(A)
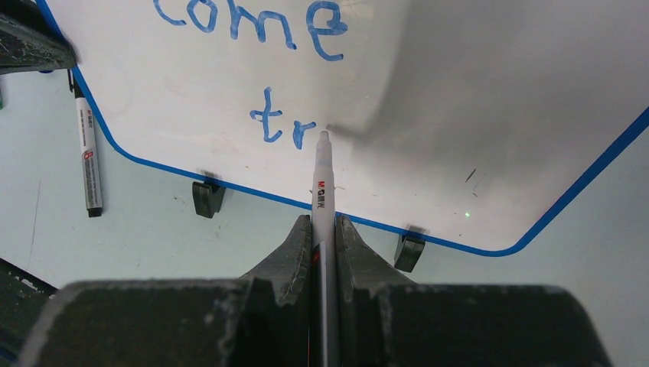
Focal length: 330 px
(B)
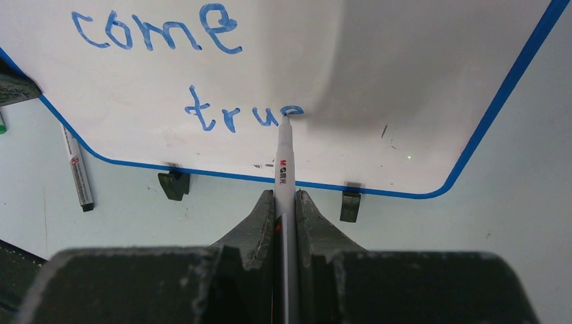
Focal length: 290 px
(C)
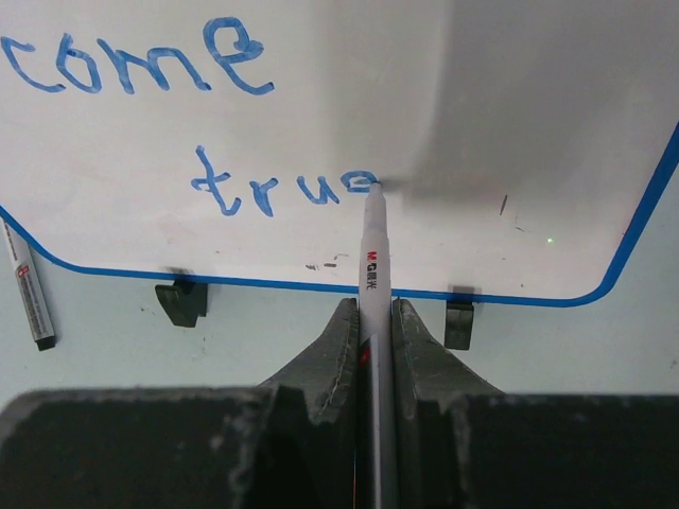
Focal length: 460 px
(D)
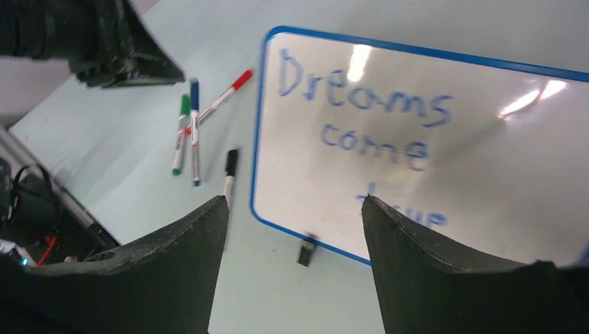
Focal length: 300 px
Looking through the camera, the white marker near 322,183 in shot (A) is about 0.147 m away.
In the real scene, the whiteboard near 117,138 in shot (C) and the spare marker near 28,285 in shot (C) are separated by 0.172 m, point to point.
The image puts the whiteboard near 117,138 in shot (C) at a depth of 0.188 m.
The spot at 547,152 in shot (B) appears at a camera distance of 0.218 m.
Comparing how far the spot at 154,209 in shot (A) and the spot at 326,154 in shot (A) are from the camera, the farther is the spot at 154,209 in shot (A).
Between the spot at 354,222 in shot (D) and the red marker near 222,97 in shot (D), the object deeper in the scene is the red marker near 222,97 in shot (D).
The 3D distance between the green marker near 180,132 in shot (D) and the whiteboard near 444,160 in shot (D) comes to 0.362 m.
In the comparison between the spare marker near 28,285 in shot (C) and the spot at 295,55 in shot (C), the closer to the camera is the spot at 295,55 in shot (C).
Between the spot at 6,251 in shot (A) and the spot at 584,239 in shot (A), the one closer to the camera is the spot at 584,239 in shot (A).
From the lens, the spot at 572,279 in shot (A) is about 0.233 m away.
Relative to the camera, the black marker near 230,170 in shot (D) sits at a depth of 0.403 m.
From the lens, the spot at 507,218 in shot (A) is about 0.197 m away.
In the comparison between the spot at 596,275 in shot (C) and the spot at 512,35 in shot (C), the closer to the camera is the spot at 512,35 in shot (C).
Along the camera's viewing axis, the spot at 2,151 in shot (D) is 0.506 m out.
